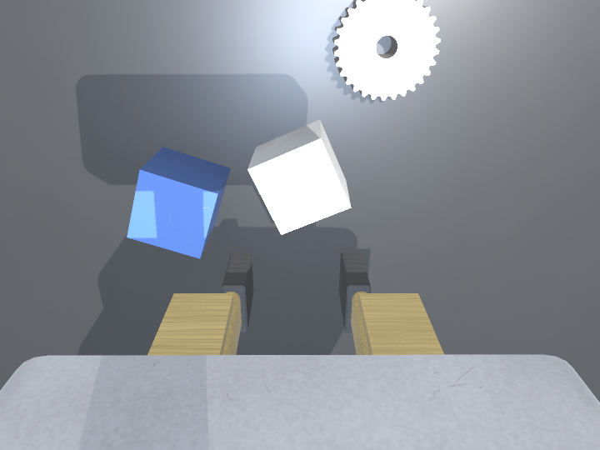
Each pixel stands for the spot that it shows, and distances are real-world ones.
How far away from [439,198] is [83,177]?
154 mm

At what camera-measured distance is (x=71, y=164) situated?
19.8 cm

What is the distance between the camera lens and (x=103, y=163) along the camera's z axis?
0.20 meters

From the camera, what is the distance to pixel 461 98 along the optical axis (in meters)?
0.18

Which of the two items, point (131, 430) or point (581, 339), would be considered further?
point (581, 339)

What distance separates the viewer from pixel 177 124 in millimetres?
189

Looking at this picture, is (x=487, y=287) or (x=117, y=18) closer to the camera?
(x=117, y=18)

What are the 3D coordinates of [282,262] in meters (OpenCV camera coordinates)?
(-0.008, 0.017, 0.216)

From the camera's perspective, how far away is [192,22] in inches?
6.78

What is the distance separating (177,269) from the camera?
0.22 meters

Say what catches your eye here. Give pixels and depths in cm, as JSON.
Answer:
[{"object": "block", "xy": [299, 177], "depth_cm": 16.7}, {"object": "cube", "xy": [177, 202], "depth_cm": 17.2}, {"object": "gear", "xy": [401, 54], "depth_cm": 16.2}]

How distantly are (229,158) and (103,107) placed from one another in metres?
0.05

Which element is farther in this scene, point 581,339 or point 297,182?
point 581,339

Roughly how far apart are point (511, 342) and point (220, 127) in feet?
0.58

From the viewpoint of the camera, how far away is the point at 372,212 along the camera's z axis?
0.20m

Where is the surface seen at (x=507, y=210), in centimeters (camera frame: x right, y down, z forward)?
(9.0, -0.6, 20.2)

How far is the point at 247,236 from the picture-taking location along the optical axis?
211 millimetres

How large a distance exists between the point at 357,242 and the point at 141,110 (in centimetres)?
10.8
